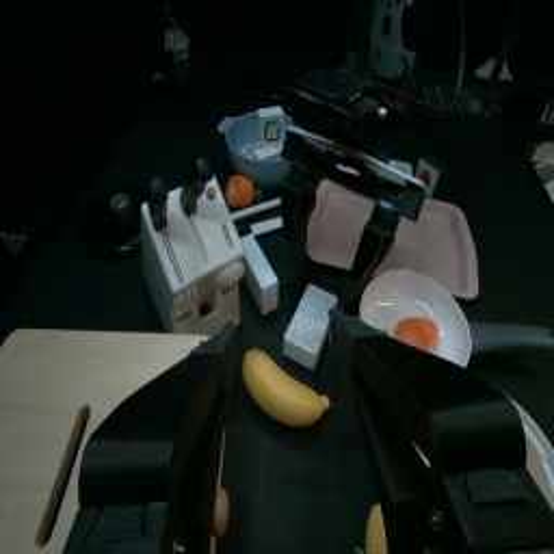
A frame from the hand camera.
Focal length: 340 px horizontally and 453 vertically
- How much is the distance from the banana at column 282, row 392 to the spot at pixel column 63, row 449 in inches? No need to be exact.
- roughly 6 in
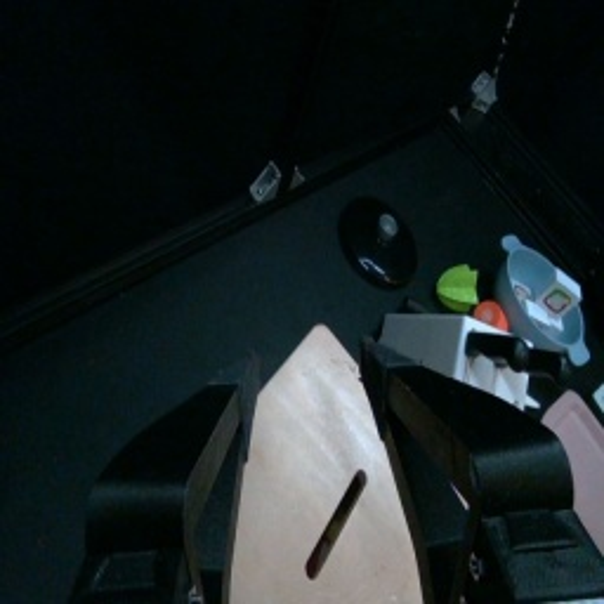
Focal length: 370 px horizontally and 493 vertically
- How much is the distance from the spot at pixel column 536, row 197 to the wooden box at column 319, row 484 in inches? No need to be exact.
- roughly 25 in
